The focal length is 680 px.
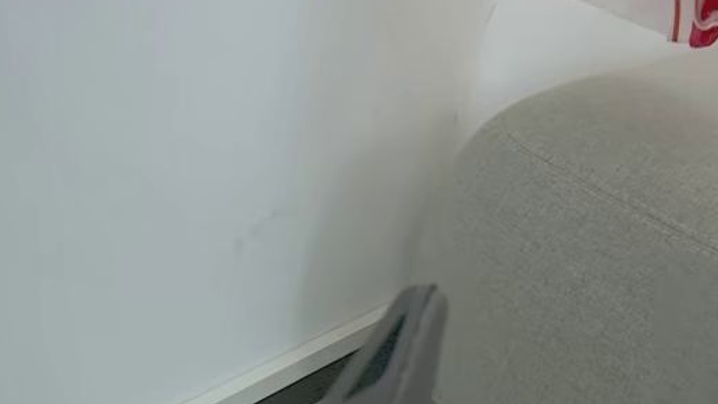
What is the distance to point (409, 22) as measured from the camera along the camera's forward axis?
0.556 metres

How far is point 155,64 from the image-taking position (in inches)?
17.87

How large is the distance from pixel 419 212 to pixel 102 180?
285 mm

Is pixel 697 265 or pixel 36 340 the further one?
pixel 36 340

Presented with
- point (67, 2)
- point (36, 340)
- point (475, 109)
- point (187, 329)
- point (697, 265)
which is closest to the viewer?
point (697, 265)

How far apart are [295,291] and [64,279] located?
0.593ft

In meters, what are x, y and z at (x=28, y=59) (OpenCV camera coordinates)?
(-0.164, -0.073, 0.413)

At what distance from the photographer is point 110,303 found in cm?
50.6

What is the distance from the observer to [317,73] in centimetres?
52.5

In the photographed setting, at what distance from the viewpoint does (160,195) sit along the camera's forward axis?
1.618 ft

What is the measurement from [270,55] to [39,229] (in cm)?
17.3

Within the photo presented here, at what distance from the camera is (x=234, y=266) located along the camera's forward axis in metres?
0.555

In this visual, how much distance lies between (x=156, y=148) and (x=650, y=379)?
335 millimetres

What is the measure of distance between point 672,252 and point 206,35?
0.311m

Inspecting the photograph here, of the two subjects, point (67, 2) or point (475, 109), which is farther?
point (475, 109)

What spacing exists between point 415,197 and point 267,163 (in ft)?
0.539

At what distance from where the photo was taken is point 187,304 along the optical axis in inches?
21.47

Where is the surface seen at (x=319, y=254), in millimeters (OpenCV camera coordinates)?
(-31, 44, 604)

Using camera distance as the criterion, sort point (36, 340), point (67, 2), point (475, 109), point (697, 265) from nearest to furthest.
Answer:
point (697, 265) → point (67, 2) → point (36, 340) → point (475, 109)

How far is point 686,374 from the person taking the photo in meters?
0.338

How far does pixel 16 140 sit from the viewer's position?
0.427m

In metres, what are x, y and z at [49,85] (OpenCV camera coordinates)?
(-0.159, -0.061, 0.425)
